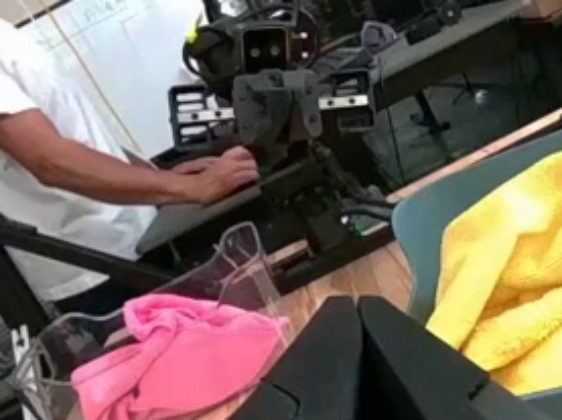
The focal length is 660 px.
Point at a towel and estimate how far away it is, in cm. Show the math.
Position in the image: (199, 354)
Edges: (75, 388), (271, 316)
Apparent size = sqrt((271 - 75)^2 + (388 - 316)^2) = 209 px
Actual size: about 18.8 cm
Distance from the camera = focal length * actual size / apparent size = 660 * 18.8 / 209 = 59.4 cm
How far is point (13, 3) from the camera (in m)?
3.413
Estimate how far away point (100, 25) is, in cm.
337.6
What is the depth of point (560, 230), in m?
0.329
